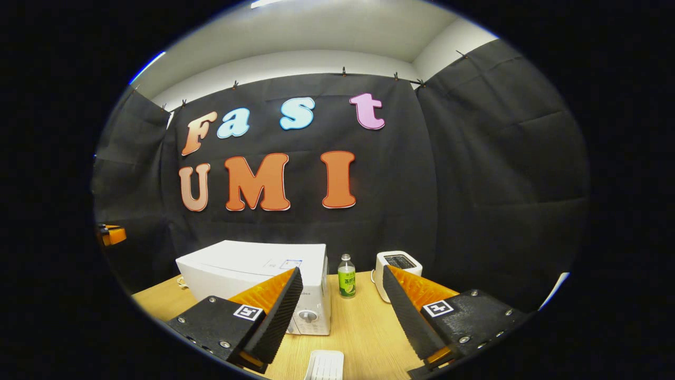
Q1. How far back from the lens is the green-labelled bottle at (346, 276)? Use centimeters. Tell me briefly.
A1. Looks like 51.1 cm.

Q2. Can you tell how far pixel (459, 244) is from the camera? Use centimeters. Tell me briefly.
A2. Its depth is about 70.0 cm.

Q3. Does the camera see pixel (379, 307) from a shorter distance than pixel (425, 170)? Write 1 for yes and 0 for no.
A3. 1

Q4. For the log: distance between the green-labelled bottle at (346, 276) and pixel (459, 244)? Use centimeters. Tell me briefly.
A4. About 65.3 cm apart.

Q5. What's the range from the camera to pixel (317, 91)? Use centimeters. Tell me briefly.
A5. The depth is 85.6 cm.

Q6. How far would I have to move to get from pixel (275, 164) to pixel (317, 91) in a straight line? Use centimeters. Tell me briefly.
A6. About 59.1 cm apart.

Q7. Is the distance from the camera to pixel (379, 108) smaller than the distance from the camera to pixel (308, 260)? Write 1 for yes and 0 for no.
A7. 0

